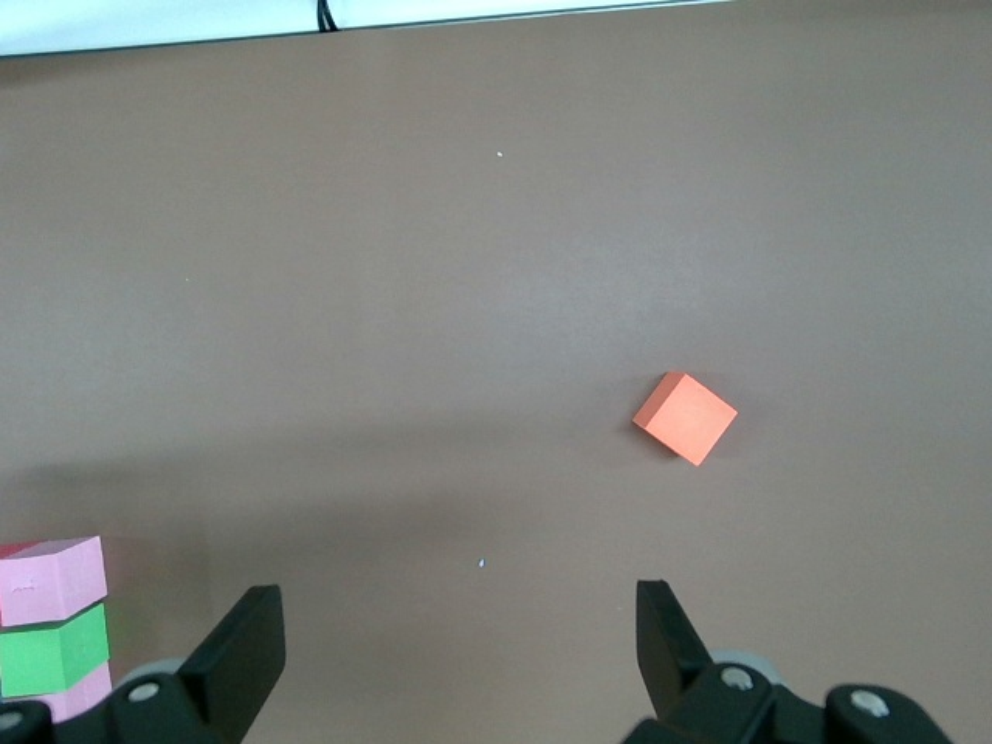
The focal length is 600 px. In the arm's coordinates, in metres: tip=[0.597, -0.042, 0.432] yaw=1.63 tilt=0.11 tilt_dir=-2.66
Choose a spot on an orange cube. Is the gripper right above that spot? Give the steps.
Orange cube: at (684, 414)
Going straight down, the gripper lands at: (505, 426)
Gap right in the image ≈ 0.161 m
Gap up in the image ≈ 0.014 m
Image right, in the arm's axes = (cos(yaw), sin(yaw)) = (cos(1.63), sin(1.63)) = (-0.059, 0.998)
Image up, in the arm's axes = (-sin(yaw), cos(yaw)) = (-0.998, -0.059)
Move = gap right × image right + gap up × image up = 0.161 × (-0.059, 0.998) + 0.014 × (-0.998, -0.059) = (-0.023, 0.160) m
Target = tip + move = (0.597, -0.042) + (-0.023, 0.160) = (0.574, 0.118) m
Distance to move = √((-0.023)² + 0.160²) = 0.162 m
Lined up (within 0.02 m)? 0.162 ≥ 0.02, so no
